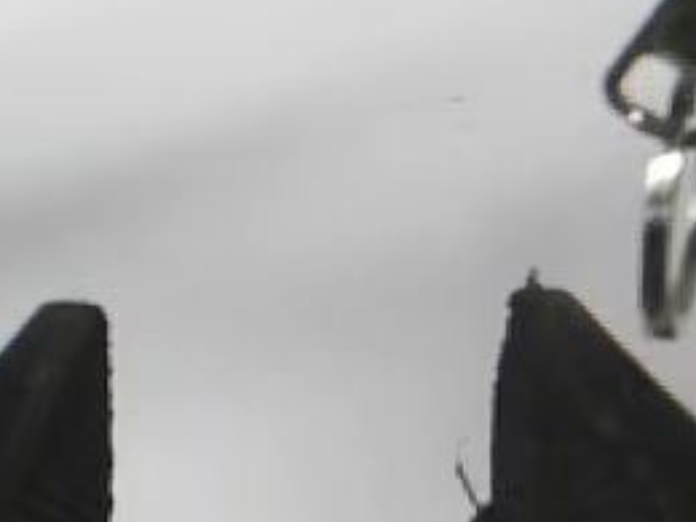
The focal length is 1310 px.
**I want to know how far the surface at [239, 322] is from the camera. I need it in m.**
0.397 m

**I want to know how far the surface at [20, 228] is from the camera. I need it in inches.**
17.2 in

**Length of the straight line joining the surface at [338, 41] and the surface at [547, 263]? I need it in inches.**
4.4 in

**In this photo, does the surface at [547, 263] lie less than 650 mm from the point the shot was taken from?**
yes

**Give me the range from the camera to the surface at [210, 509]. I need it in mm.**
371 mm

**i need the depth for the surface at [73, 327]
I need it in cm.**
11.0 cm

